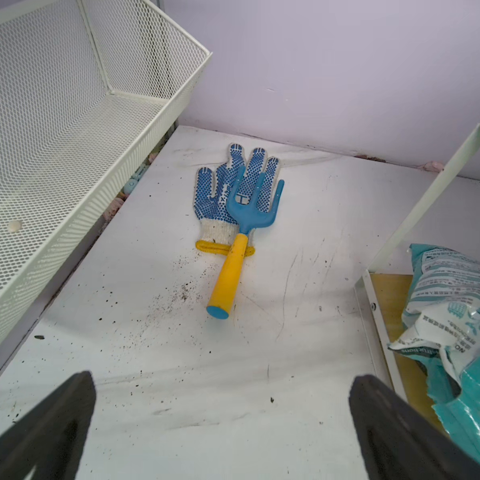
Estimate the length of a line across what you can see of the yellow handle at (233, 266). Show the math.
True span ≈ 9.9 cm
Edge pixels: (216, 315), (245, 237)
Apparent span = √((245 - 216)² + (315 - 237)²) = 83 px
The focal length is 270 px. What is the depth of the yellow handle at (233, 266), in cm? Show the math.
Distance = focal length × true span / apparent span = 270 × 9.9 / 83 = 32.2 cm
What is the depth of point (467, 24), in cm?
31.1
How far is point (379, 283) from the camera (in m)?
0.284
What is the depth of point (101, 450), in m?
0.232
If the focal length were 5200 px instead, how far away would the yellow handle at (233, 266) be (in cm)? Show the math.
Distance = focal length × true span / apparent span = 5200 × 9.9 / 83 = 620.2 cm
